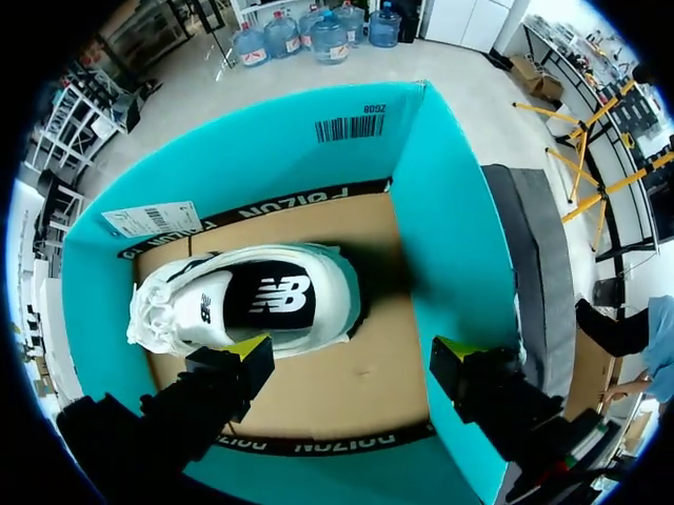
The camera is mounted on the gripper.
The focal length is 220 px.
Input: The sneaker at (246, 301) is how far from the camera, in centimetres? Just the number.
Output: 17.6
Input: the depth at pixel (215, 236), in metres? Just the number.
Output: 0.227
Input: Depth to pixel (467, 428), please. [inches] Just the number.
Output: 4.2
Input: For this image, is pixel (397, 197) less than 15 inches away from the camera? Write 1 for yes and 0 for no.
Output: 1
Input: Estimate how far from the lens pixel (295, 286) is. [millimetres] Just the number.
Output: 175
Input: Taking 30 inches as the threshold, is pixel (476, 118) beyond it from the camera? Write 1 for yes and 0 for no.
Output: 1
